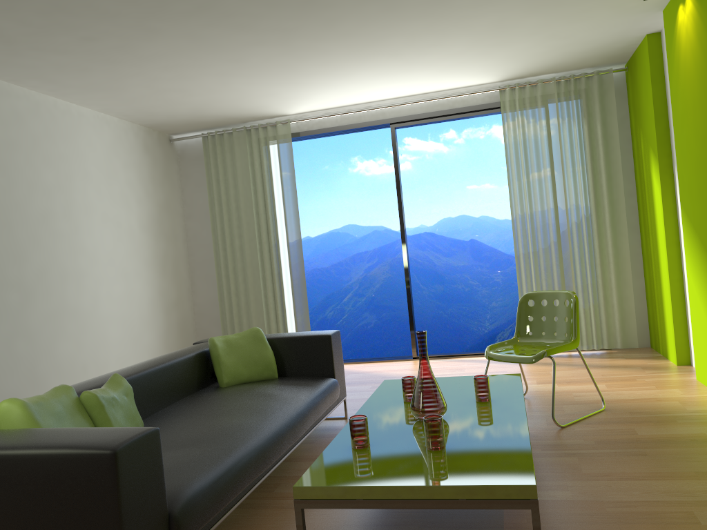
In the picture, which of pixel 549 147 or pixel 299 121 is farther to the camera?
pixel 299 121

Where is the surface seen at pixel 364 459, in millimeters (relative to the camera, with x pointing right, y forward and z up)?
(40, 2312, -734)

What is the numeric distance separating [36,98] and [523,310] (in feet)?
13.2

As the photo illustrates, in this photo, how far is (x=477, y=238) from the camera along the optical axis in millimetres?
12148

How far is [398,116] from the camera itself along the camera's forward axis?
6.21 metres

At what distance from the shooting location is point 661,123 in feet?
15.8

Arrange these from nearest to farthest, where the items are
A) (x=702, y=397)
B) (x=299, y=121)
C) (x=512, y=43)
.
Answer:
(x=702, y=397) → (x=512, y=43) → (x=299, y=121)

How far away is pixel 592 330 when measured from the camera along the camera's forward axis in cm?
575

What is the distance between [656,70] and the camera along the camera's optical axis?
4.82 metres

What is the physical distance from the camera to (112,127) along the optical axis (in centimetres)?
569

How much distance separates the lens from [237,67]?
184 inches

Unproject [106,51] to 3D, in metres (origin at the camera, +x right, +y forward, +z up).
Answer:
(-1.64, 4.08, 1.42)

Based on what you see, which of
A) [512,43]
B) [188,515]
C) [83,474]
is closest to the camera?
[83,474]

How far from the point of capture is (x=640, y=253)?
5722 mm

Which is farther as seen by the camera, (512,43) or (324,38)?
(512,43)

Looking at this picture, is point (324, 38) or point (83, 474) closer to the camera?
point (83, 474)

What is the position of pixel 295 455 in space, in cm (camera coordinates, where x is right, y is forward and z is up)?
(-33, 354, -110)

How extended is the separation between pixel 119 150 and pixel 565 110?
4.19m

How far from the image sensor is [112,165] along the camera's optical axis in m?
5.62

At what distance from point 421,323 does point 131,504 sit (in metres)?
10.8

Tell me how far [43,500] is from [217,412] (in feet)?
4.54

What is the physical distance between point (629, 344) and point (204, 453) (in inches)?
175

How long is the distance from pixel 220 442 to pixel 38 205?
117 inches
